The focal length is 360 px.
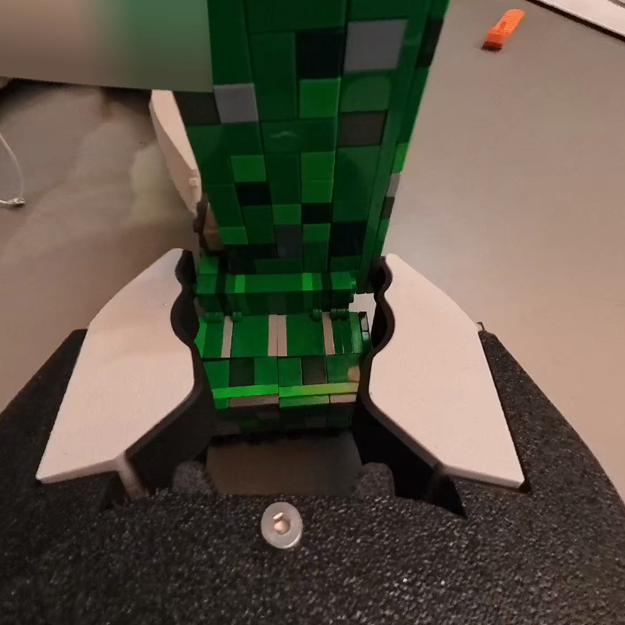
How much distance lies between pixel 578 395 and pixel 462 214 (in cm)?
10.9

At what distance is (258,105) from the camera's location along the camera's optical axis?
6.6 centimetres

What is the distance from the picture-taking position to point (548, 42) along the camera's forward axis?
0.31m

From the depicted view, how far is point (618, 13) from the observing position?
0.32 metres

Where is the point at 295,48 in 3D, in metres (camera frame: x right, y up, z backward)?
(-0.003, 0.046, -0.057)

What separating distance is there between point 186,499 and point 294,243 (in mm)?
71

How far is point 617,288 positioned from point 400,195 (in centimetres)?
11.9

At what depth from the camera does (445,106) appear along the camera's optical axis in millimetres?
266

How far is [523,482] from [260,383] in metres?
0.07

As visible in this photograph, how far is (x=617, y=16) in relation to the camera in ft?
1.03

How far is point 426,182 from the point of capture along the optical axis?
8.99 inches

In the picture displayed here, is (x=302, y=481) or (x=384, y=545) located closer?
(x=384, y=545)

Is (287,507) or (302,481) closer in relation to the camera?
(287,507)

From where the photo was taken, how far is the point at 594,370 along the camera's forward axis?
17.1 cm

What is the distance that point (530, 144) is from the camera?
24.3 centimetres

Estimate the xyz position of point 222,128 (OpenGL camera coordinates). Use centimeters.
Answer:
(-1.9, 3.9, -7.0)

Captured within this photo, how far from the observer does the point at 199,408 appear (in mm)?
72

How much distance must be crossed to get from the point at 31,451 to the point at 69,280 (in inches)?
6.66

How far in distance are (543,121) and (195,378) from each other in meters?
0.30

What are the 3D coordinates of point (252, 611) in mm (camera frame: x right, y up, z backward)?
(-7, -35, -45)
